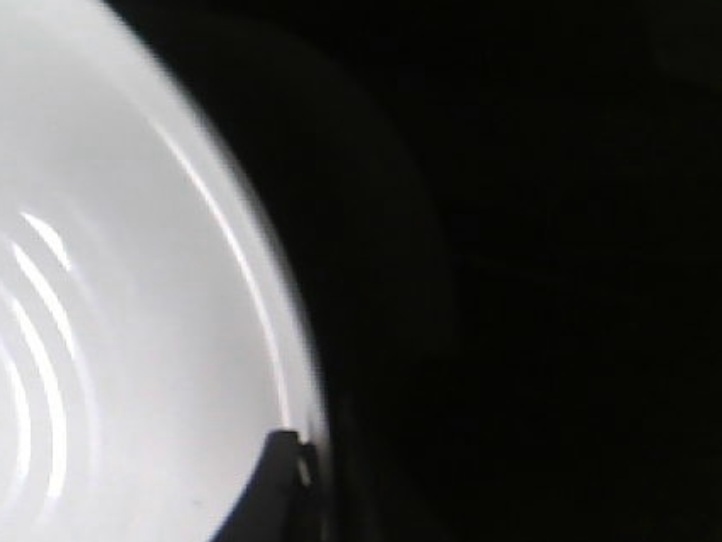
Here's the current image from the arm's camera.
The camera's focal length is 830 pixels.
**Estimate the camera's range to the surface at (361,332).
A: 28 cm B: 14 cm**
B

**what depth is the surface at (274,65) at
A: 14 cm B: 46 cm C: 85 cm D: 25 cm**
A

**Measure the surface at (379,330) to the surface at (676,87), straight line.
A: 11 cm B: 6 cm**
B

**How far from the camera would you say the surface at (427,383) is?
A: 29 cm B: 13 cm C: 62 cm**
B

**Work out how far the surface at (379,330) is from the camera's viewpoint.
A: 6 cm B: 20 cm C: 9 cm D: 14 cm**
D

